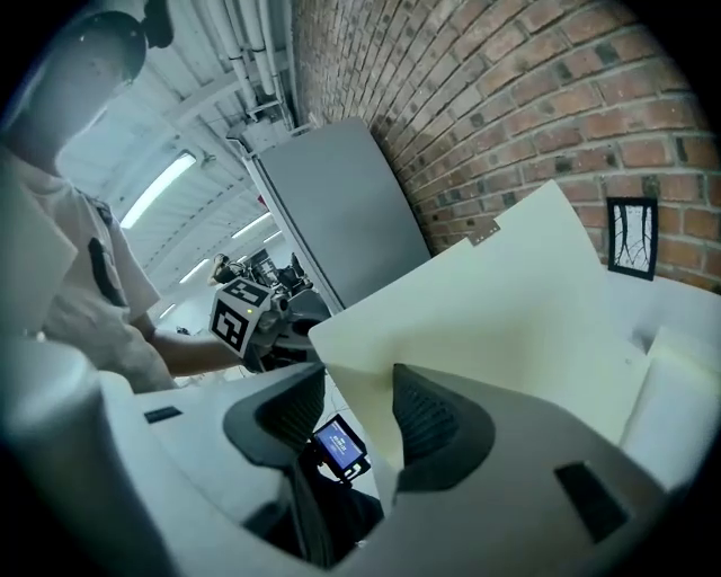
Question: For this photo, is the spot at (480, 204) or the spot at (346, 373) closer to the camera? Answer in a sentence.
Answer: When the spot at (480, 204) and the spot at (346, 373) are compared by distance to the camera, the closer is the spot at (346, 373).

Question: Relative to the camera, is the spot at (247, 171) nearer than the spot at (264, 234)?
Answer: Yes

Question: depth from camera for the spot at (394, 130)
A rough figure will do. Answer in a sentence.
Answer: The camera's distance to the spot at (394, 130) comes out to 573 mm.

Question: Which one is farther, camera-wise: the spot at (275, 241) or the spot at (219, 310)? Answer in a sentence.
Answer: Looking at the spot at (275, 241) and the spot at (219, 310), the one further back is the spot at (275, 241).

